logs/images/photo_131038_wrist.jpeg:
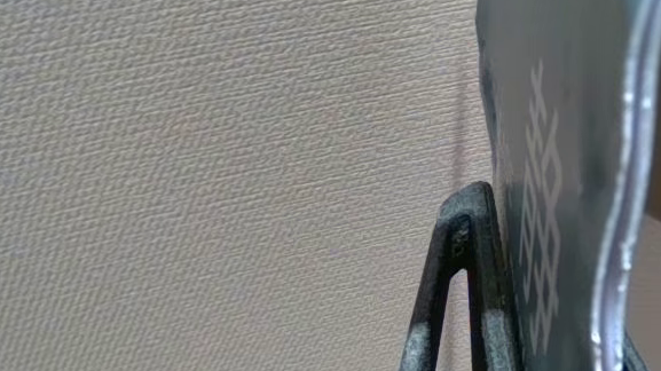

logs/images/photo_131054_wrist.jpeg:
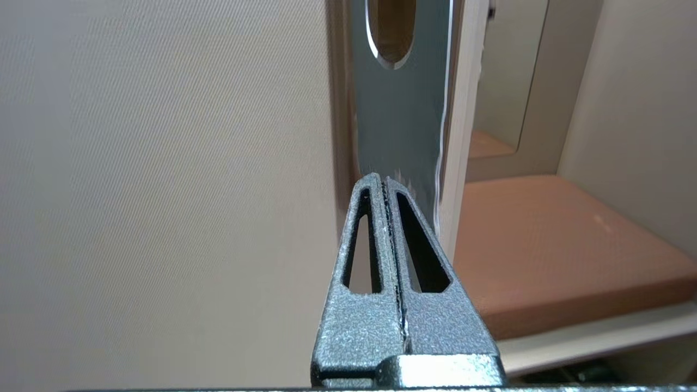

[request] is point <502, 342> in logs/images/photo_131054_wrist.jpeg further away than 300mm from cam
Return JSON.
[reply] {"result": true}
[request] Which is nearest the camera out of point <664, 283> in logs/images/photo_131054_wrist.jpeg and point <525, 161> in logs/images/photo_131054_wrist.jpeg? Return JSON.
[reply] {"result": "point <664, 283> in logs/images/photo_131054_wrist.jpeg"}
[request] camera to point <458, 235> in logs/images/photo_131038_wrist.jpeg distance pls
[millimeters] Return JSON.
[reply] {"result_mm": 117}
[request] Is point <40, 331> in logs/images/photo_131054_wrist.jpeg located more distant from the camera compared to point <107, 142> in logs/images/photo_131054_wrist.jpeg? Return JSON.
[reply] {"result": true}
